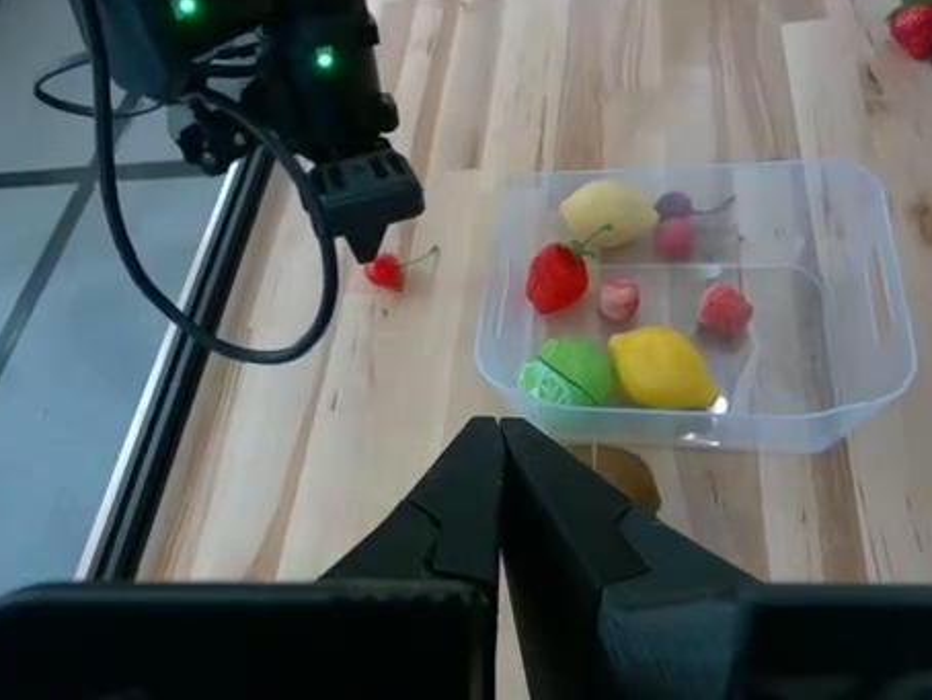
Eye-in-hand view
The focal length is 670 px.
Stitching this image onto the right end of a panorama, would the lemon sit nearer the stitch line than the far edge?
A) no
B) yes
A
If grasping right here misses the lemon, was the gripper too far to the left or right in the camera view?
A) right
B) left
B
